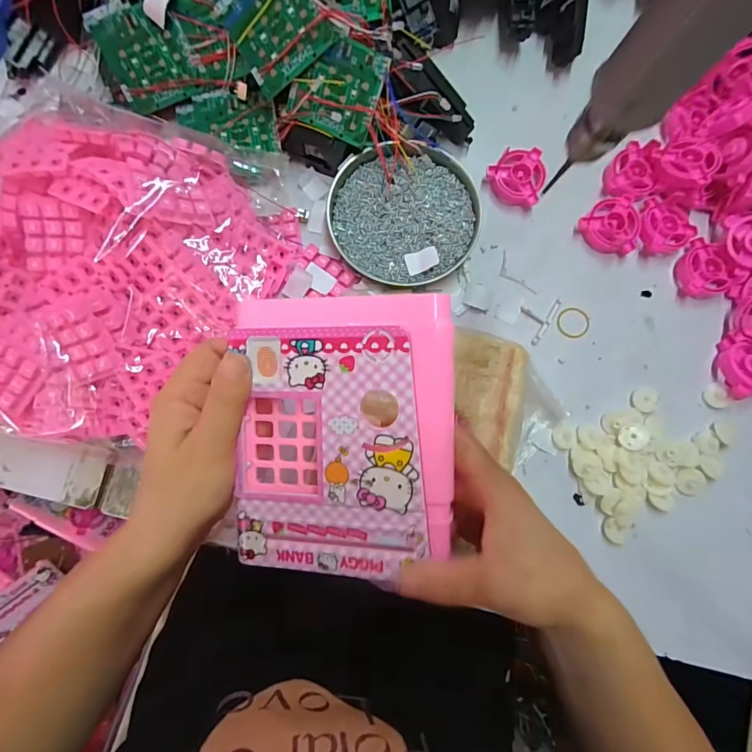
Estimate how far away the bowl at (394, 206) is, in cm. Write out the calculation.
Endpoints: (326, 214), (480, 214)
True size ~ 14.0 cm
Apparent size = 480 - 326 = 154 px
Focal length ~ 410 px
Depth = focal length * true size / apparent size = 410 * 14.0 / 154 = 37.3 cm
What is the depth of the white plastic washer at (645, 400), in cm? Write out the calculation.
Endpoints: (630, 400), (657, 400)
True size ~ 2.5 cm
Apparent size = 657 - 630 = 27 px
Depth = focal length * true size / apparent size = 410 * 2.5 / 27 = 38.0 cm
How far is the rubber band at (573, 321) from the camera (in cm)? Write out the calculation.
Endpoints: (555, 323), (590, 323)
True size ~ 3.2 cm
Apparent size = 590 - 555 = 35 px
Depth = focal length * true size / apparent size = 410 * 3.2 / 35 = 37.5 cm
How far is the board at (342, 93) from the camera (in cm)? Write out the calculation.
Endpoints: (359, 42), (320, 132)
True size ~ 8.1 cm
Apparent size = sqrt((359 - 320)**2 + (132 - 42)**2) = 98 px
Depth = focal length * true size / apparent size = 410 * 8.1 / 98 = 33.9 cm
